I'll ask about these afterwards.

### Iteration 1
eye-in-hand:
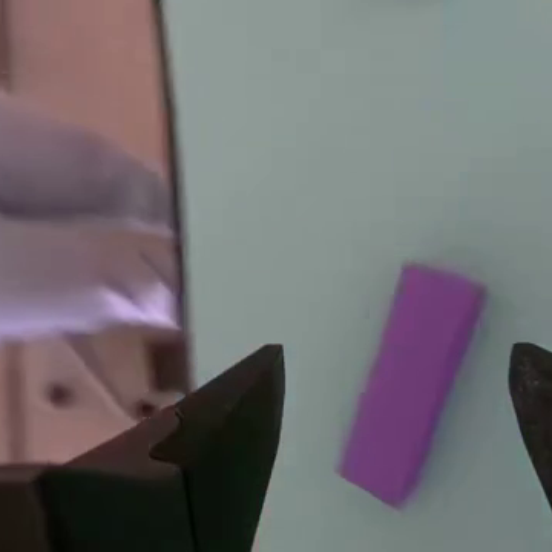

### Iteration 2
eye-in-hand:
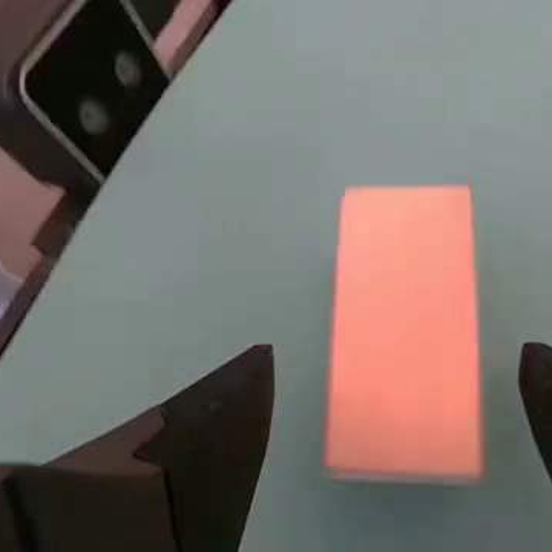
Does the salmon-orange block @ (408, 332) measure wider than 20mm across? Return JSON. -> {"estimate": true}
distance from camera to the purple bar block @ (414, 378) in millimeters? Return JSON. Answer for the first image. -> {"estimate_mm": 162}
